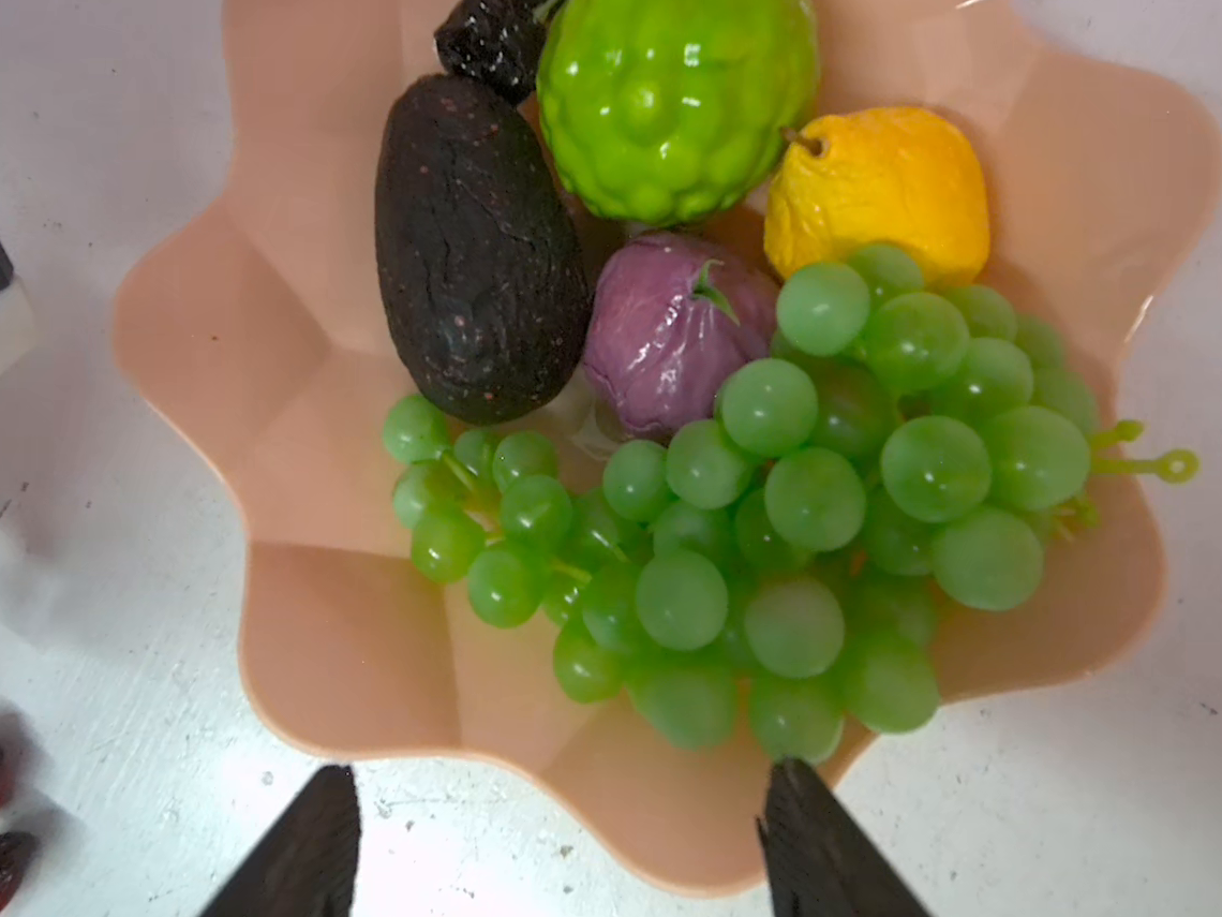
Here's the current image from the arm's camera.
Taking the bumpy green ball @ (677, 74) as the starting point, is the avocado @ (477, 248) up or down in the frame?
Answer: down
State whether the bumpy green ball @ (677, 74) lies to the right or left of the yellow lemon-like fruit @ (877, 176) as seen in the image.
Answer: left
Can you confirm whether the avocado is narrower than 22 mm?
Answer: nope
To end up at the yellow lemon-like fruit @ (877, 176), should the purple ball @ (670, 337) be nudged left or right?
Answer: right
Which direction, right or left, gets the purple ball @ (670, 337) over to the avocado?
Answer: left
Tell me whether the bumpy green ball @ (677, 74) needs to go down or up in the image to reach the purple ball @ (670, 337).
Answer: down
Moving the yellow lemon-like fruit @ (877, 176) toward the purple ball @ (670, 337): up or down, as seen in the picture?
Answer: down
